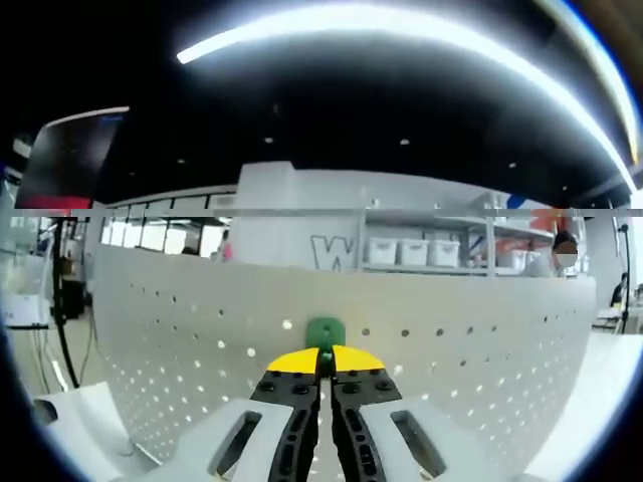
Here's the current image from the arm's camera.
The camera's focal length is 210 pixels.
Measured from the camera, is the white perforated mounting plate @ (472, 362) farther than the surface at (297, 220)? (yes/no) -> No.
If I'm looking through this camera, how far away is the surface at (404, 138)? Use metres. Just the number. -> 2.18
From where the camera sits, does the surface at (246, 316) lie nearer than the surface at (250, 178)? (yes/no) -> Yes.
